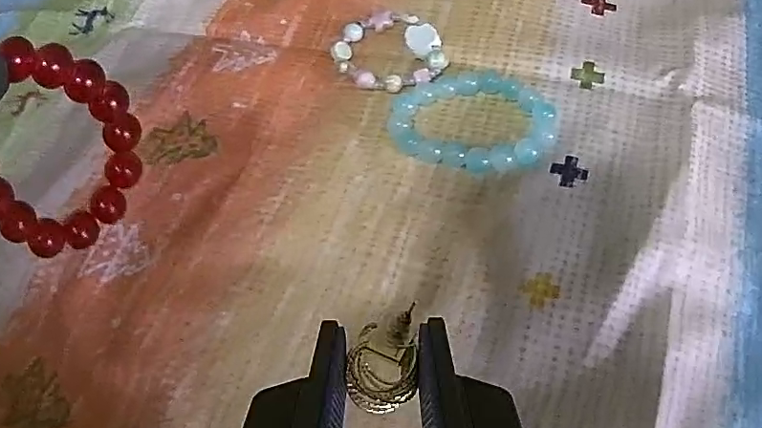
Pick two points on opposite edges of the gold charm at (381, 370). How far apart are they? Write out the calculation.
Physical size ≈ 1.9 cm
Edge pixels: (380, 325), (382, 413)
Apparent size = sqrt((382 - 380)^2 + (413 - 325)^2) = 88 px
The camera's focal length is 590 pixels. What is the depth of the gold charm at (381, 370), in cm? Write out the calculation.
Distance = focal length * physical size / apparent size = 590 * 1.9 / 88 = 12.7 cm
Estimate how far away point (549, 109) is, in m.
0.265
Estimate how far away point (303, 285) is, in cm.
23.8
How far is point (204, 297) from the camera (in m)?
0.240
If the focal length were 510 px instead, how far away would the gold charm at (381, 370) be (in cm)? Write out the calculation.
Distance = focal length * physical size / apparent size = 510 * 1.9 / 88 = 11.0 cm
